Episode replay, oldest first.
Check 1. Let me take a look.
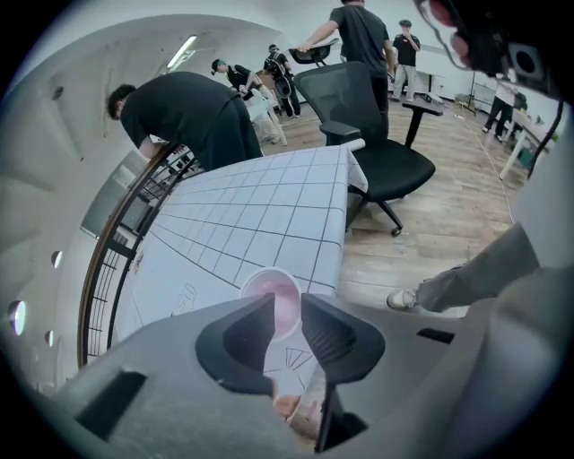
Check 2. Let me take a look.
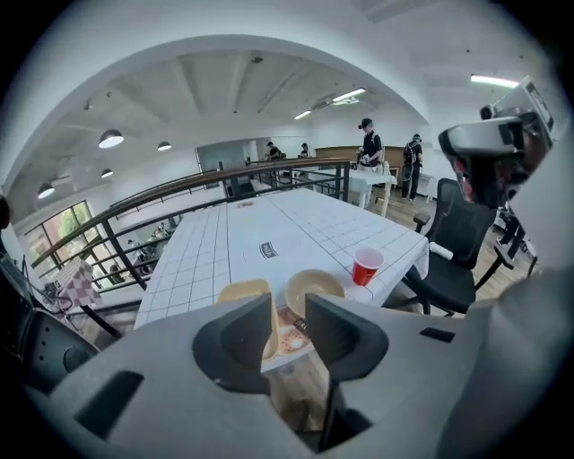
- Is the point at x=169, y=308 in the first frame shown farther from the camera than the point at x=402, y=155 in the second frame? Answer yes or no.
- No
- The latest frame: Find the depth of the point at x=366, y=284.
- 11.5 in
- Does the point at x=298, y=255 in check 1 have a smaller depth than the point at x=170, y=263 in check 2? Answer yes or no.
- Yes
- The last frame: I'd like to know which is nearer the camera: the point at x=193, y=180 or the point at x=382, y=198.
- The point at x=193, y=180
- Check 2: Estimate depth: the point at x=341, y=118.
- 165.6 in
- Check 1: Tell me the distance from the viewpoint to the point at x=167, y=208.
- 24.2 in
